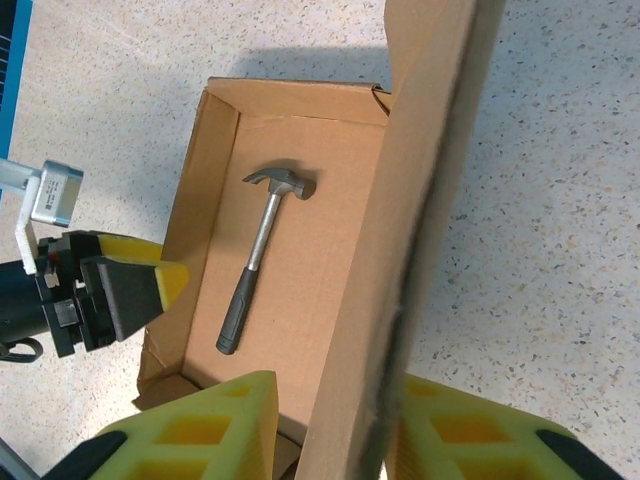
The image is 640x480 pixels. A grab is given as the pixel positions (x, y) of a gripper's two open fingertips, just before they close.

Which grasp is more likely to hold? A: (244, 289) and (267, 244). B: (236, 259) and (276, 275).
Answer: B

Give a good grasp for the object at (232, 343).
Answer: [[240, 261], [273, 266]]

